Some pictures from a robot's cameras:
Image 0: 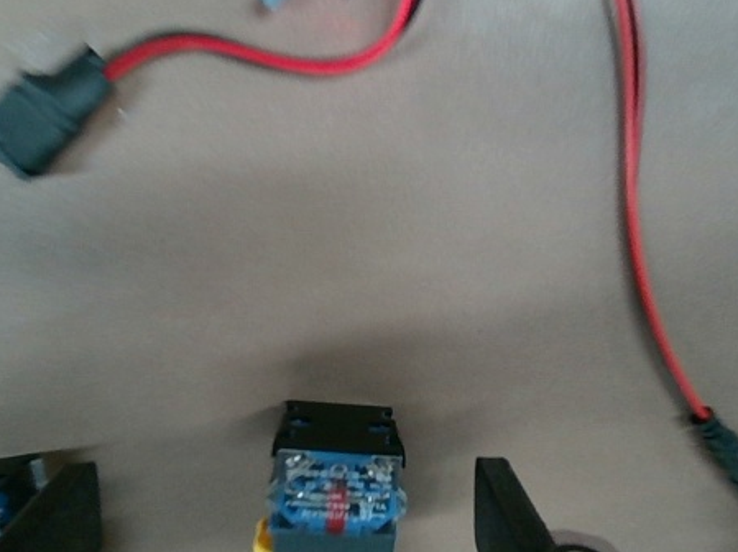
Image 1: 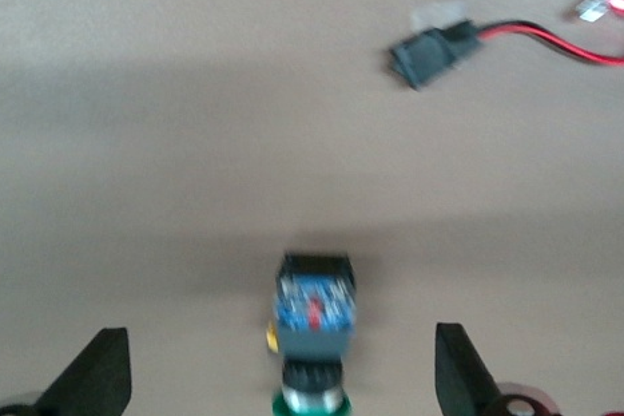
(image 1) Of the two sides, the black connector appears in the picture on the right.
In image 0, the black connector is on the left.
